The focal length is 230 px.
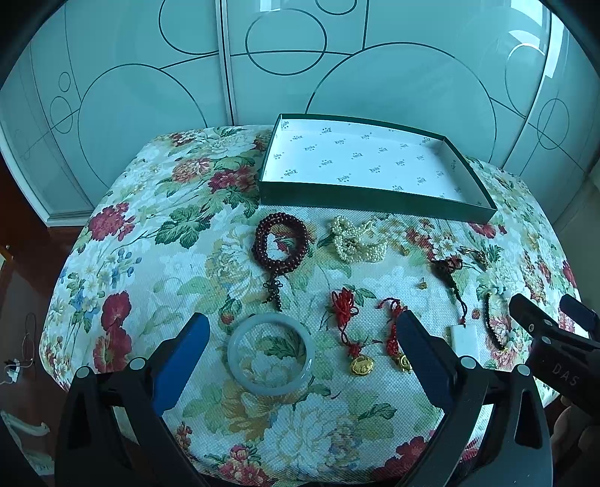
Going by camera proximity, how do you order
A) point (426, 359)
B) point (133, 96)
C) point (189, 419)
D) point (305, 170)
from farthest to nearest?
point (133, 96) > point (305, 170) > point (189, 419) > point (426, 359)

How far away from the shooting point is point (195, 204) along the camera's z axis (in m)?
0.268

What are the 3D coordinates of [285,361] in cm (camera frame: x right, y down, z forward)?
(-1.3, 8.8, 16.9)

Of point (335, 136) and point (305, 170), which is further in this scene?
point (335, 136)

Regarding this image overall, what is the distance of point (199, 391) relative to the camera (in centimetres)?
14.8

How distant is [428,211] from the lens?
0.840ft

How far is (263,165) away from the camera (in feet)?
0.847

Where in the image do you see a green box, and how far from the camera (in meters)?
(375, 200), 0.250 meters

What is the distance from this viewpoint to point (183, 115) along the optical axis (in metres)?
0.407

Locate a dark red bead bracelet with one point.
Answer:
(280, 243)

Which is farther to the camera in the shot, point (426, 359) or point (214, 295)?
point (214, 295)

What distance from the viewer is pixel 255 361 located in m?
0.167

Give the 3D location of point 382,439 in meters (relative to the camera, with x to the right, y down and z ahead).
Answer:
(0.063, 0.150, 0.128)

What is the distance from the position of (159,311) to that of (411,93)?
543 mm

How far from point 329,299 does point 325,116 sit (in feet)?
1.052

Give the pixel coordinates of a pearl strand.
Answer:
(356, 240)

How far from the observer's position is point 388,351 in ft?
0.562

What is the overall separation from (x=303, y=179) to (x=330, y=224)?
85 mm

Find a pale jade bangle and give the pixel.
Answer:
[270, 354]

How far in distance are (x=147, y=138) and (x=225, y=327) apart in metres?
0.550

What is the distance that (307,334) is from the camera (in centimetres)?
17.6
